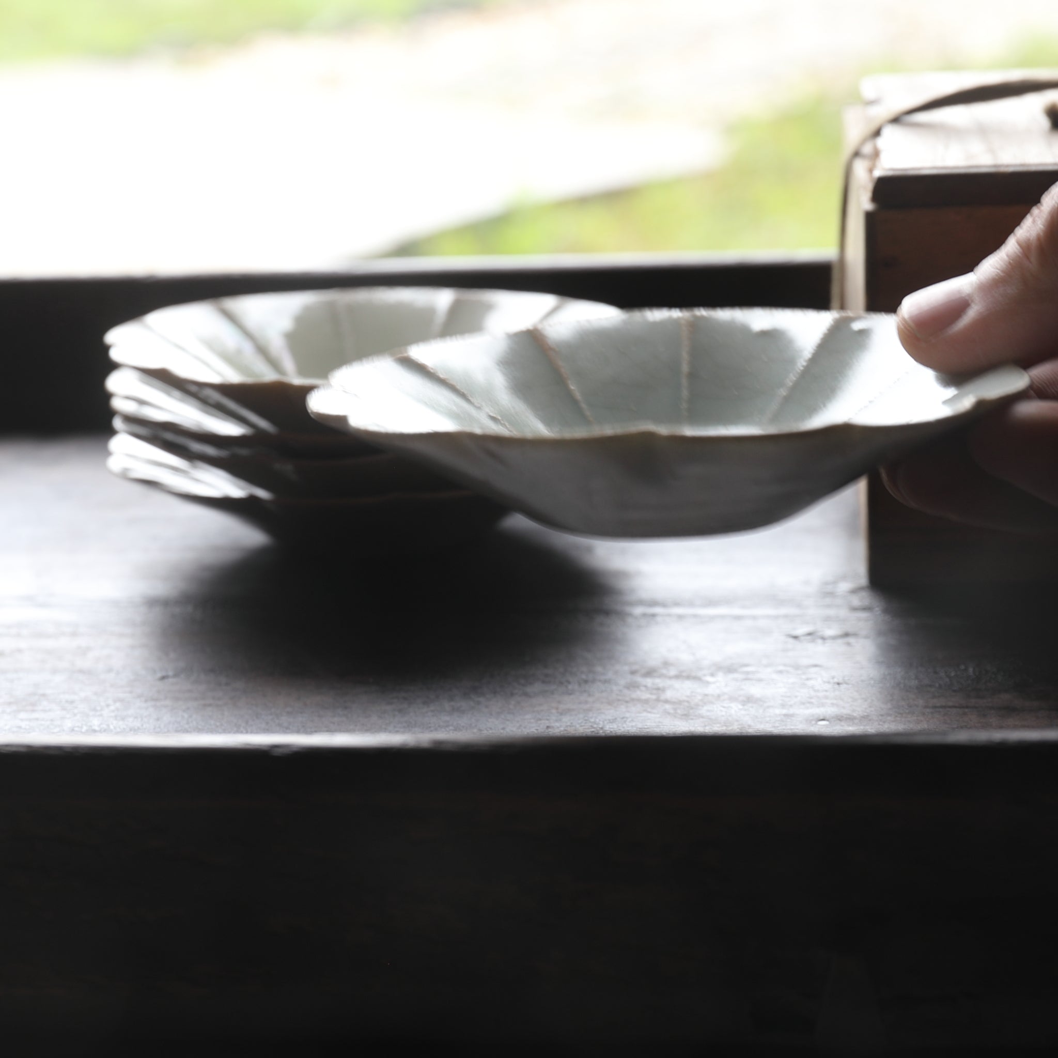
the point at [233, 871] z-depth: 33.3 centimeters.
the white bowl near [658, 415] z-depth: 39.8 centimeters.
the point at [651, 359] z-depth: 40.2 centimeters.
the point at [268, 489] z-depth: 40.5 centimeters.
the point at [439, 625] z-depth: 39.2 centimeters.
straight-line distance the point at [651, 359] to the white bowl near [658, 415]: 1.3 centimeters.
